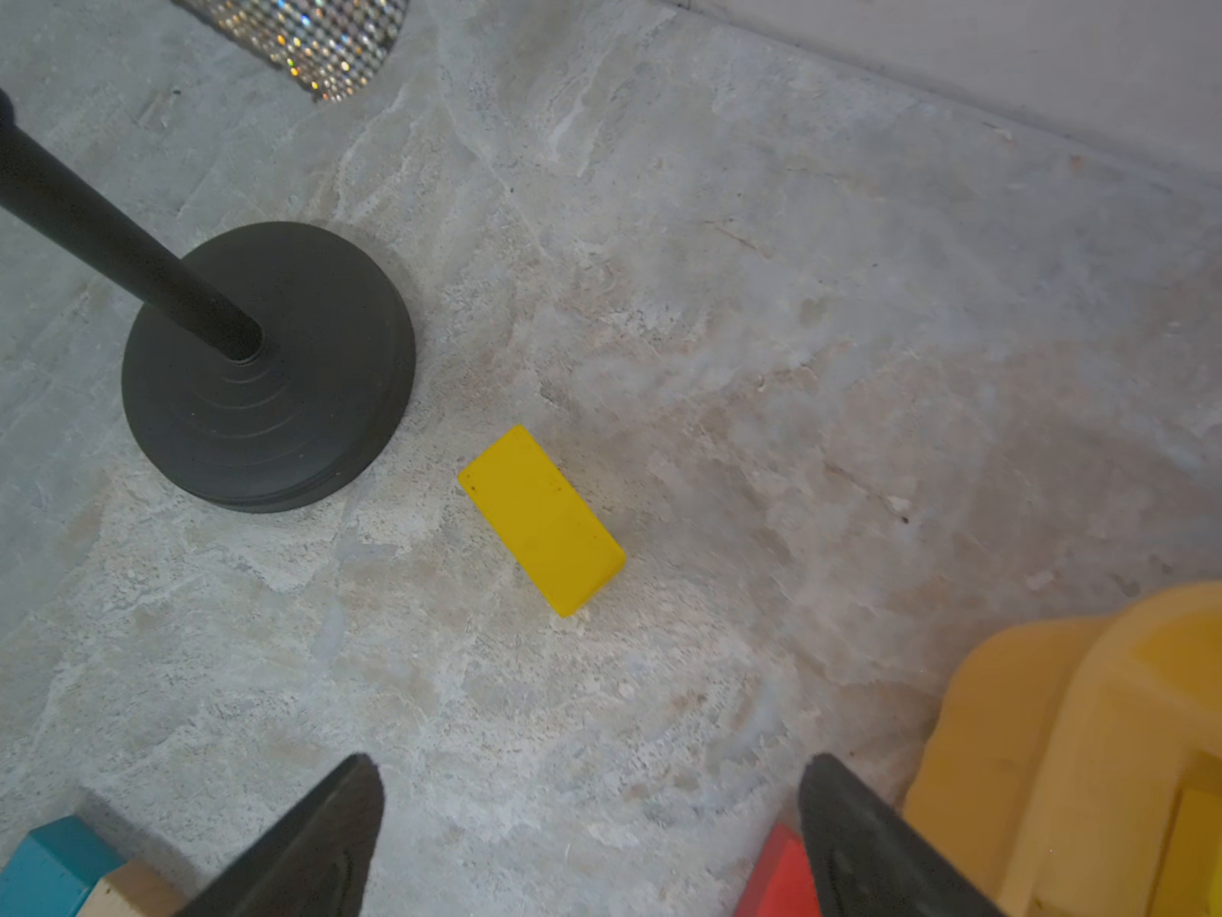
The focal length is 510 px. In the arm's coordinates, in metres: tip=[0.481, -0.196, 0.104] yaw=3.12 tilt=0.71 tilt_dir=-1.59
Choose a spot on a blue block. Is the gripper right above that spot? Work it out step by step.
Blue block: at (63, 857)
Spot straight below the gripper: (592, 696)
Offset right in the picture ≈ -0.171 m
Offset up in the picture ≈ -0.045 m
Picture right, in the arm's axes = (cos(yaw), sin(yaw)) = (cos(3.12), sin(3.12)) = (-1.000, 0.022)
Picture up, in the arm's axes = (-sin(yaw), cos(yaw)) = (-0.022, -1.000)
Move = offset right · picture right + offset up · picture up = -0.171 · (-1.000, 0.022) + (-0.045) · (-0.022, -1.000) = (0.172, 0.041) m
New position = tip + move = (0.481, -0.196) + (0.172, 0.041) = (0.653, -0.155) m
Distance to move = √(0.172² + 0.041²) = 0.177 m
Lined up (within 0.02 m)? 0.177 ≥ 0.02, so no
